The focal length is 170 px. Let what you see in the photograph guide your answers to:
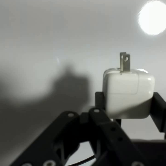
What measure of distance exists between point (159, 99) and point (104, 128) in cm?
7.4

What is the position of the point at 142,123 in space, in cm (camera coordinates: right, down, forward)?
(10.1, 6.8, 27.7)

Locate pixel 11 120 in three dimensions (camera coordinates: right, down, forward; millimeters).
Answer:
(-105, 55, 260)

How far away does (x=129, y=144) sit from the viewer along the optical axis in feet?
0.266

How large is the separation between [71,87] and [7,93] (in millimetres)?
91

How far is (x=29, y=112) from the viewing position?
260 mm

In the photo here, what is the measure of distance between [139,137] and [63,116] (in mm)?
210

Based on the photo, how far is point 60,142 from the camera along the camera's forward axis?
9.6 centimetres

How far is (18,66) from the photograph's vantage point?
245mm

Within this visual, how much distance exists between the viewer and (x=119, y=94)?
0.142 meters

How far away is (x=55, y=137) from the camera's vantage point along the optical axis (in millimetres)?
96

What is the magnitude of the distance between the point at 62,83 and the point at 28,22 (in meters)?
0.095

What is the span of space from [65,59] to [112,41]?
2.94 inches

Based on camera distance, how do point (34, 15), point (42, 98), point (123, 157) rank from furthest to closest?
point (42, 98), point (34, 15), point (123, 157)

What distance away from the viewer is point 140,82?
0.139 meters

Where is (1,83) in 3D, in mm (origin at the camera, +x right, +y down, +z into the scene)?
(-114, 0, 248)

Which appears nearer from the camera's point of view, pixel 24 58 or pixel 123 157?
pixel 123 157

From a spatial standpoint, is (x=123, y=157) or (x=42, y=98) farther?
(x=42, y=98)

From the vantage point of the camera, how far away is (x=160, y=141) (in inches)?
3.69

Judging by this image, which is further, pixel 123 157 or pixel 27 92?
pixel 27 92

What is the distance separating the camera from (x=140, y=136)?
282 millimetres

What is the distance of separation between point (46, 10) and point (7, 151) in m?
0.215

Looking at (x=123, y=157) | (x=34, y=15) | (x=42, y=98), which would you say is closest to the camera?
(x=123, y=157)
